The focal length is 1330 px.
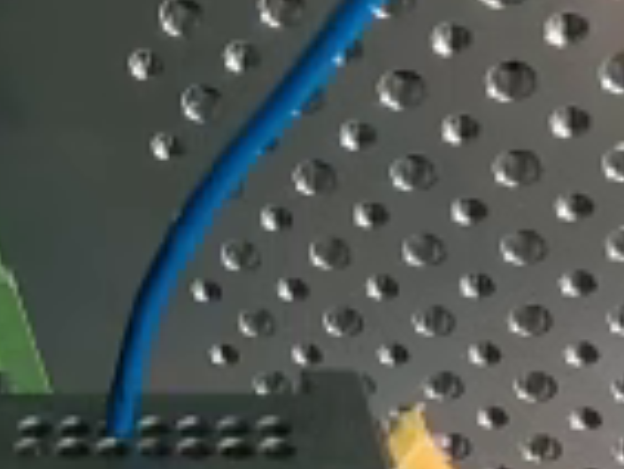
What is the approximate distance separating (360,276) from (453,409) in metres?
0.047

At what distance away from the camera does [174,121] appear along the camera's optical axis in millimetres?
282

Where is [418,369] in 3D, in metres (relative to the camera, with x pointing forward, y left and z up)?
(0.320, -0.025, -0.032)

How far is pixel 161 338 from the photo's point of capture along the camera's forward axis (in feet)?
1.064

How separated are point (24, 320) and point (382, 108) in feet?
0.363

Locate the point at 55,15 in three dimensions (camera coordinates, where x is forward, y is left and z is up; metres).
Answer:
(0.269, 0.052, 0.045)

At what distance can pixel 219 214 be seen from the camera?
0.299 meters

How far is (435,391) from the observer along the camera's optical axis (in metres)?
0.328

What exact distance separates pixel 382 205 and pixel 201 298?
0.052m

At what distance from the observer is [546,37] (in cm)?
26.2

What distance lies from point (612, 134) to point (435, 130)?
1.33 inches

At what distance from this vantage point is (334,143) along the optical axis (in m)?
0.281

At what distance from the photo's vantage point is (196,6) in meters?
0.266

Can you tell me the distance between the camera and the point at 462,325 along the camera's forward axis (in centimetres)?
31.0

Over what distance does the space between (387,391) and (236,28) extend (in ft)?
0.343

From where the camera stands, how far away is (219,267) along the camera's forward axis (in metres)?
0.307

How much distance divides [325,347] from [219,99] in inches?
2.79

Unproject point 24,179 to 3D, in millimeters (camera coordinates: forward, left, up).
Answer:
(297, 65, 13)
